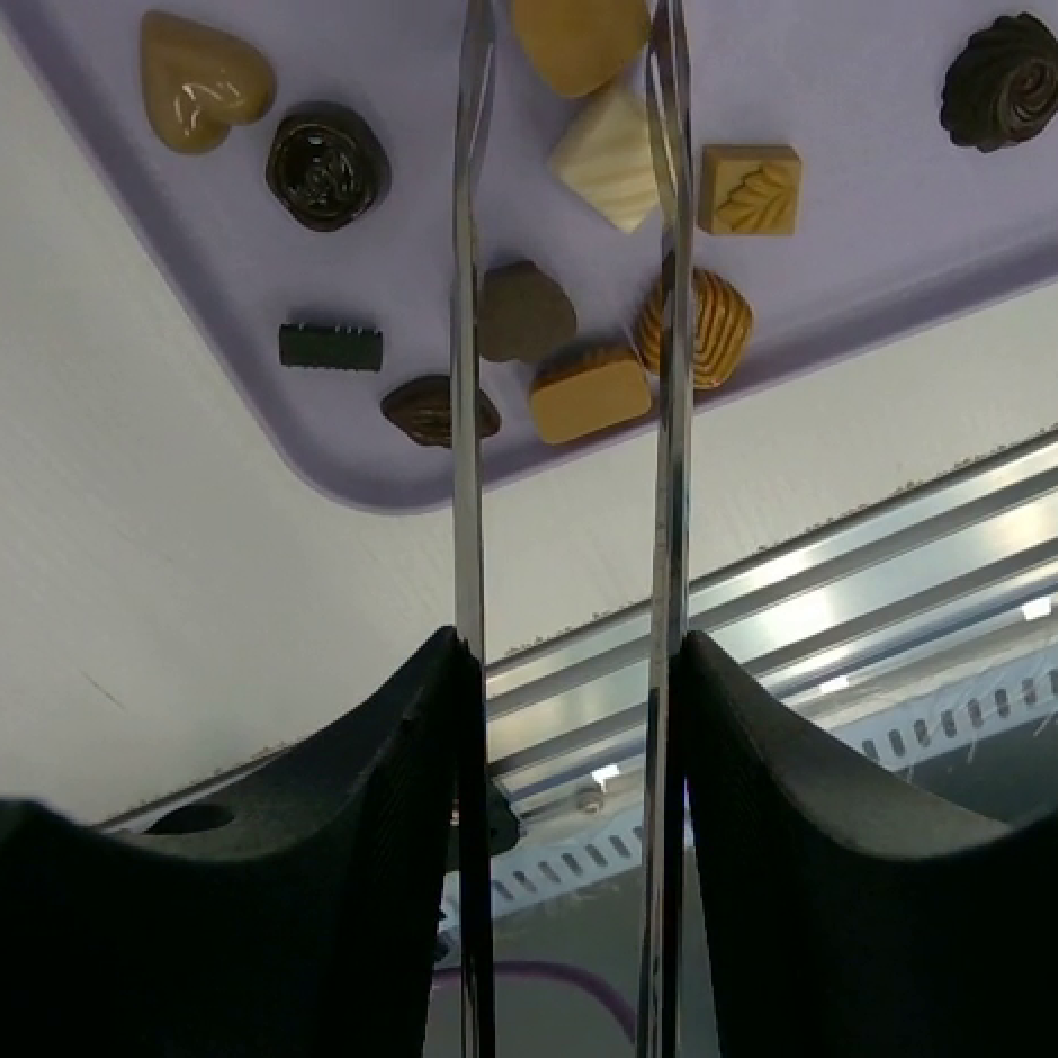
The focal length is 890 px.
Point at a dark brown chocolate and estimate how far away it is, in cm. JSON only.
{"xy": [1005, 88], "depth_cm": 20.5}
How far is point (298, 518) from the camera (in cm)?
27.0
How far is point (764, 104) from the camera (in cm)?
21.6
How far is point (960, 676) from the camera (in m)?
0.34
